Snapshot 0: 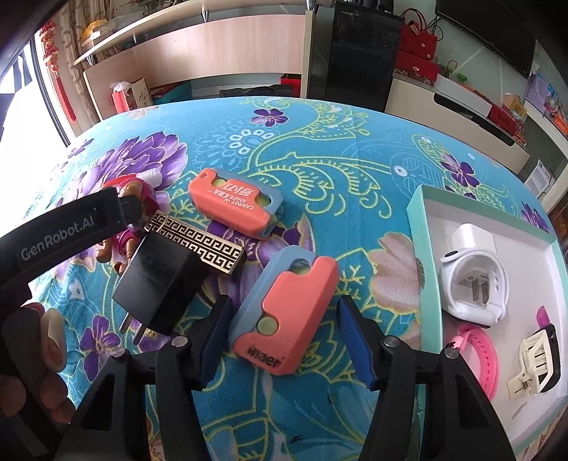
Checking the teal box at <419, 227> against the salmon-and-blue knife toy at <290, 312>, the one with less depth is the salmon-and-blue knife toy.
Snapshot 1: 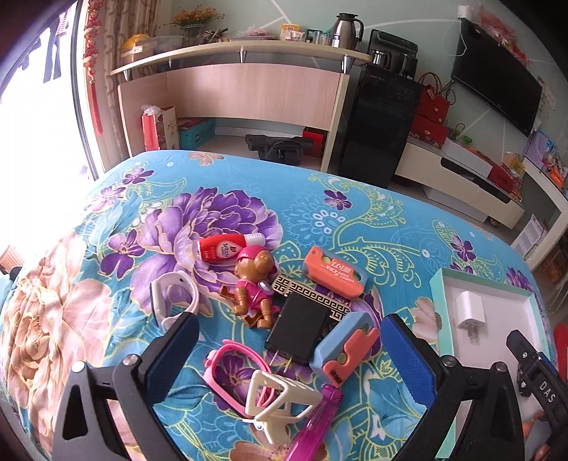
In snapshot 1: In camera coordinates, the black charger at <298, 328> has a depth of seventeen centimetres.
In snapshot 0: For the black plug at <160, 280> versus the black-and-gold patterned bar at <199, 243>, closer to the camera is the black plug.
